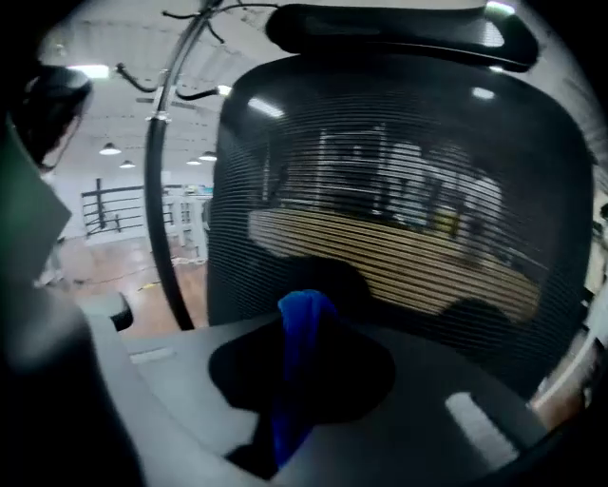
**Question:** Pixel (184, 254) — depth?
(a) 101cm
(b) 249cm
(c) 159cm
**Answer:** c

